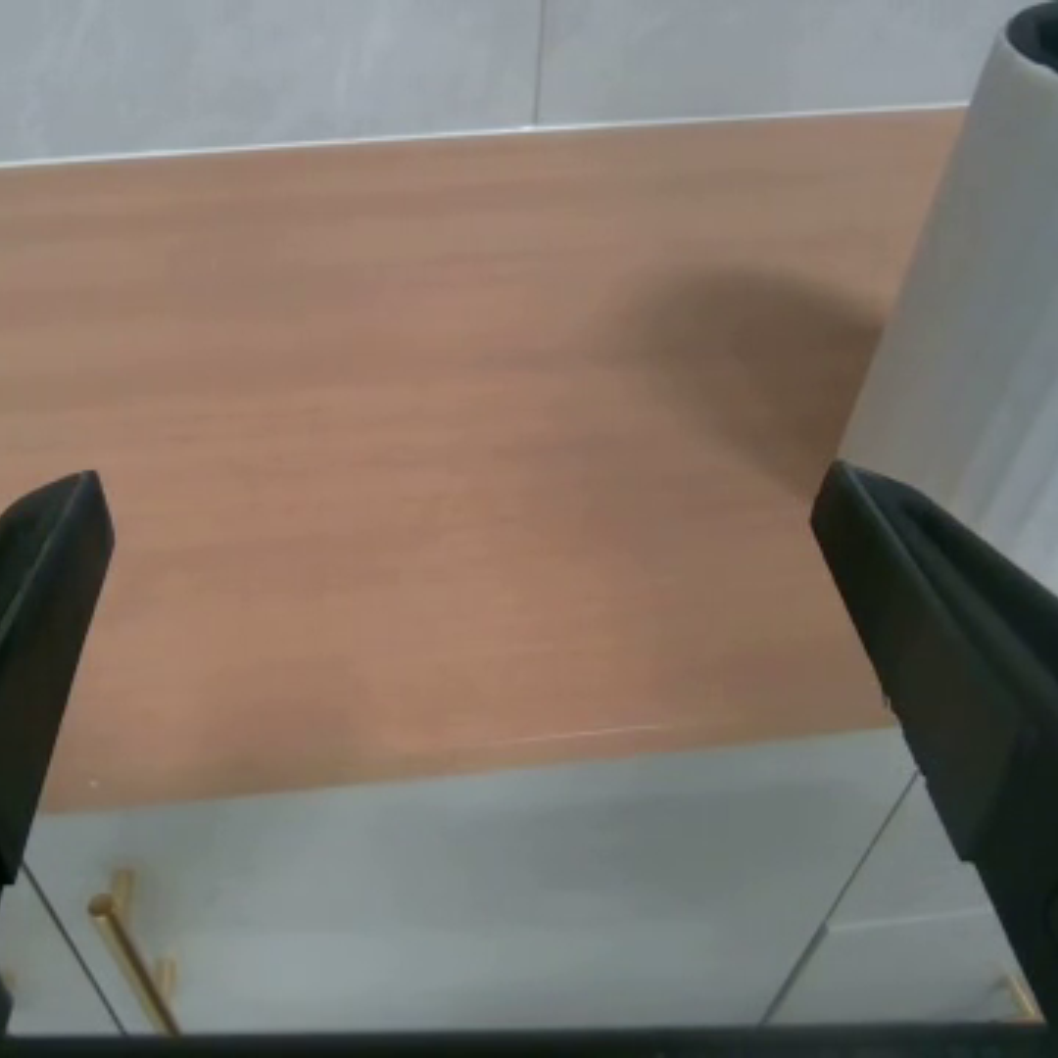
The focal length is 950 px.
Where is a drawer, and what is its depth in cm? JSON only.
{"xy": [586, 894], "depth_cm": 45.5}
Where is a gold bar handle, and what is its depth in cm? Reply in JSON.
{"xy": [110, 909], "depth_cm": 38.8}
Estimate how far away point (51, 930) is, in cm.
40.5
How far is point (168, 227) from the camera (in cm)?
66.3
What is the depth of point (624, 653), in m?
0.372
